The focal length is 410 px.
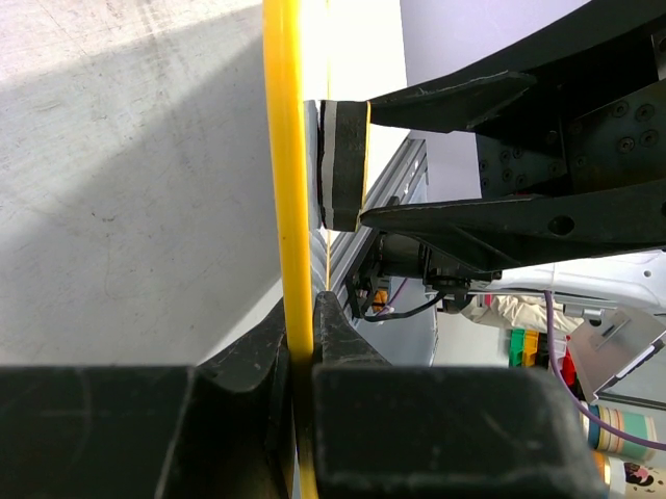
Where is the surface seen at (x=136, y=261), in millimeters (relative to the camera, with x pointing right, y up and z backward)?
(-99, -4, -213)

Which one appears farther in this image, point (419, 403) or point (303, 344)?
point (303, 344)

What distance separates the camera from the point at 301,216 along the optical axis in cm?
7.8

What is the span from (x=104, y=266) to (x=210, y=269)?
76 mm

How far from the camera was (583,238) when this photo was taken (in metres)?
0.15

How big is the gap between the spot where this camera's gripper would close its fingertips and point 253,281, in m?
0.17

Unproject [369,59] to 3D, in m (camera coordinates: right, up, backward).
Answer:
(0.054, 0.233, -0.488)

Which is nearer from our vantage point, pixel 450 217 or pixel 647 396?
pixel 450 217

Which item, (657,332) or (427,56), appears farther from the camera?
(657,332)

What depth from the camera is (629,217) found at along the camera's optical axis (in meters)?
0.14

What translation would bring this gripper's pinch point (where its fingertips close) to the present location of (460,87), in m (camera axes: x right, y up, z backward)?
(0.064, 0.088, -0.025)

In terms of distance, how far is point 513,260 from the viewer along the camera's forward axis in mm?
189

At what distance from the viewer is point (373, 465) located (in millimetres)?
29

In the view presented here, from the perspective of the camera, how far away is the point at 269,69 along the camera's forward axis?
0.06 meters

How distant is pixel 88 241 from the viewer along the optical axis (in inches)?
7.41

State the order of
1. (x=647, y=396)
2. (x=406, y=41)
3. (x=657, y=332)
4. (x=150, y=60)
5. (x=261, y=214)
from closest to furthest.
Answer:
(x=150, y=60) < (x=261, y=214) < (x=406, y=41) < (x=657, y=332) < (x=647, y=396)

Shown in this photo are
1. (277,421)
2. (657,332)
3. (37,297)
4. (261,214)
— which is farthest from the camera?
(657,332)

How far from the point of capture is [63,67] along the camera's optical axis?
17.2 cm

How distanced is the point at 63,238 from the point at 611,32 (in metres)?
0.23

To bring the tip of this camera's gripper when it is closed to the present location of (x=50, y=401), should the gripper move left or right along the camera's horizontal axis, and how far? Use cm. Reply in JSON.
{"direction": "left", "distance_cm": 1.7}

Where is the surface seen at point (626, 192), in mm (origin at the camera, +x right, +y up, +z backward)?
(106, 21, -142)

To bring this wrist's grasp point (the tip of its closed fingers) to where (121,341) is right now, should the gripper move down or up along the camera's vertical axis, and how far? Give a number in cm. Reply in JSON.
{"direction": "down", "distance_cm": 2.8}

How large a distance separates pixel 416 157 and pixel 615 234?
1.950 feet

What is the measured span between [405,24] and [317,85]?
34.8 cm

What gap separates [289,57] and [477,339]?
2.83 m

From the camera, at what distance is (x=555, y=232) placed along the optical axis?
15.5 centimetres

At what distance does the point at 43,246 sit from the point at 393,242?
413 millimetres
